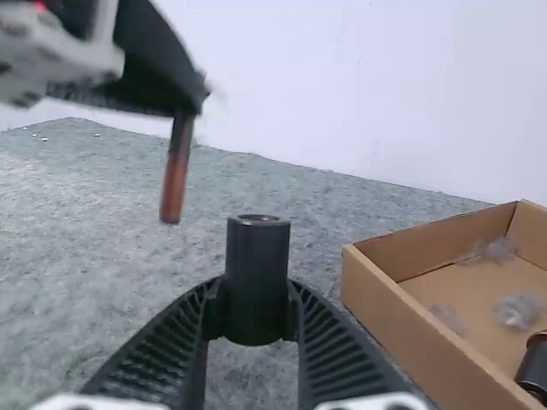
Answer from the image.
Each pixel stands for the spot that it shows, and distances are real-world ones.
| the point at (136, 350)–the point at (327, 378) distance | 4cm. |
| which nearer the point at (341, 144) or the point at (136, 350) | The point at (136, 350). |
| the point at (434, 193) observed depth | 53cm. |
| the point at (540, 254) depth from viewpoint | 38cm. |
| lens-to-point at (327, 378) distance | 8cm. |
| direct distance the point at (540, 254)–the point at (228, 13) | 49cm. |
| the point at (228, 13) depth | 57cm. |
